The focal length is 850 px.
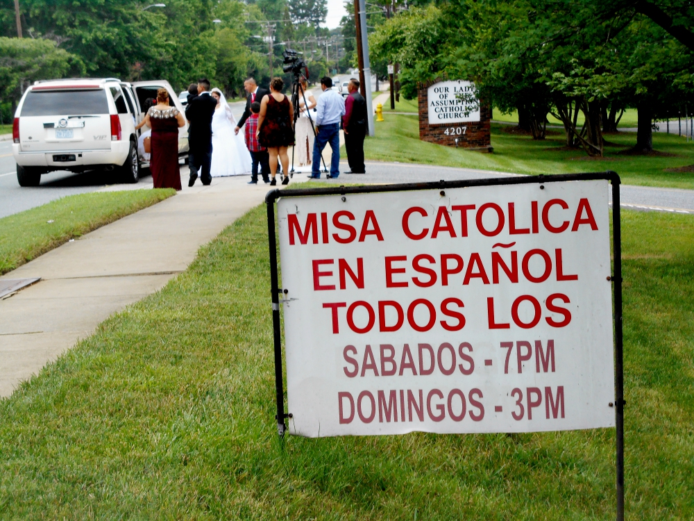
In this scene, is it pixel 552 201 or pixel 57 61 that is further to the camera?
pixel 57 61

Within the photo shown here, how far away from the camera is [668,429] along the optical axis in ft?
13.5

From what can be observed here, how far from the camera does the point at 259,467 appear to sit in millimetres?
3424

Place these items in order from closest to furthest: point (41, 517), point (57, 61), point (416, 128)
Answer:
point (41, 517), point (416, 128), point (57, 61)

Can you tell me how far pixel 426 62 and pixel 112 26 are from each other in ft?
150

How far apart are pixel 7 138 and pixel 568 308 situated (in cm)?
3862

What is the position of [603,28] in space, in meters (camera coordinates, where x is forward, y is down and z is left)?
(8.09, -2.21, -2.45)

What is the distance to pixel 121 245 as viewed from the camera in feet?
29.6

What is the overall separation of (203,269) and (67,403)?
3.31 m

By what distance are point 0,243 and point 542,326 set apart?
7385 mm

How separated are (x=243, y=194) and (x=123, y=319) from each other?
805 centimetres

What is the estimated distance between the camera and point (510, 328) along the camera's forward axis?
312cm

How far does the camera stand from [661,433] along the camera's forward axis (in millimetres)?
4066

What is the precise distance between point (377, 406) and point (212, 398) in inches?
49.7

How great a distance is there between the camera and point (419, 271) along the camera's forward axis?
10.2 feet

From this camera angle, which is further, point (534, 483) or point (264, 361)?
point (264, 361)

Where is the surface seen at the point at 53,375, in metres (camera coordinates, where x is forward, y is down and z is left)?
(4.50, 0.61, 1.56)

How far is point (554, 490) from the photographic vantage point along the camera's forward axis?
3.48 meters

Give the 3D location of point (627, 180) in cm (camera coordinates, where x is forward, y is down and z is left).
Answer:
(2317, -217, -766)

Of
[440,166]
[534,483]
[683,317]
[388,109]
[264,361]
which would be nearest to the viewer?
[534,483]

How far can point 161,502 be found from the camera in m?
3.08

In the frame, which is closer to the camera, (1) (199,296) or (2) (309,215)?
(2) (309,215)

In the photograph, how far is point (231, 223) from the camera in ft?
33.3
